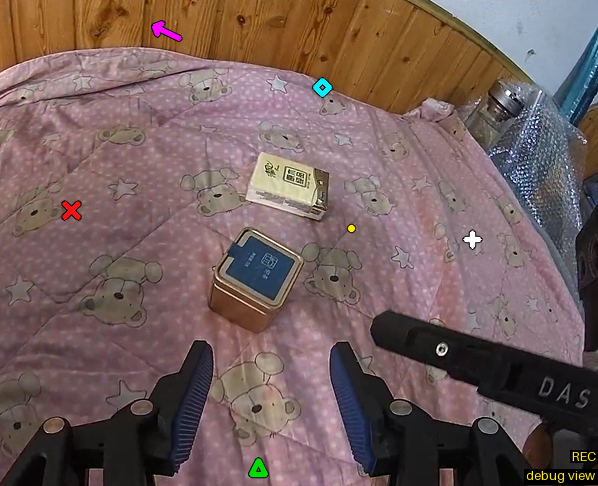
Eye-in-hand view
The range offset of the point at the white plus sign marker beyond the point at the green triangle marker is 22 cm.
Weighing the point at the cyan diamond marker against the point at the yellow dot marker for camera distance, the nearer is the point at the yellow dot marker.
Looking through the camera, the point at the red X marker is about 22 cm away.
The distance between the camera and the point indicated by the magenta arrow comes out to 28 cm.
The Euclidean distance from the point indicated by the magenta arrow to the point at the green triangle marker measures 47 cm.
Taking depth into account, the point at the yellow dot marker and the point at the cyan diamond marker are 25 cm apart.
